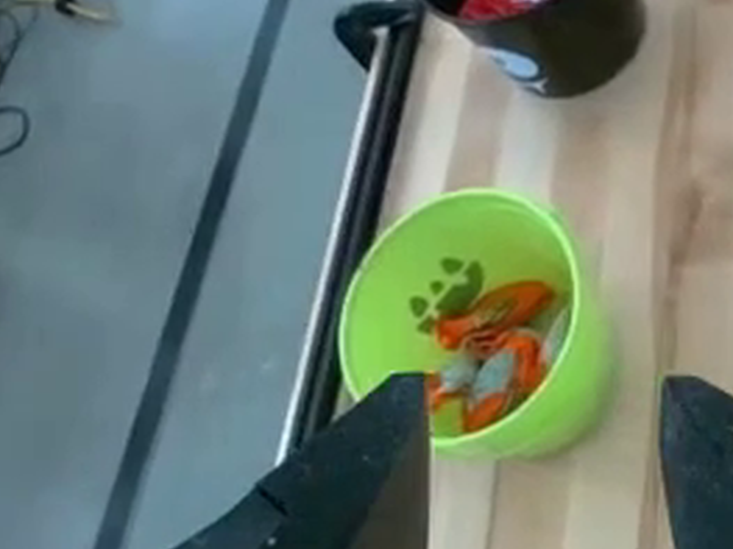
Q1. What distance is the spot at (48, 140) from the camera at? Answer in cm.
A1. 260.3 centimetres

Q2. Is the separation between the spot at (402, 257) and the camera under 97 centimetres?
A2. yes

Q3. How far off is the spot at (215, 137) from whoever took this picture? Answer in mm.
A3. 2224 millimetres

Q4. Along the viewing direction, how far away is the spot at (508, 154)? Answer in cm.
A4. 65.1 centimetres

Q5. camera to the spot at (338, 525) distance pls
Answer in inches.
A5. 2.7 inches

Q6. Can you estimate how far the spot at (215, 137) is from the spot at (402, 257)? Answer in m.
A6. 1.750 metres

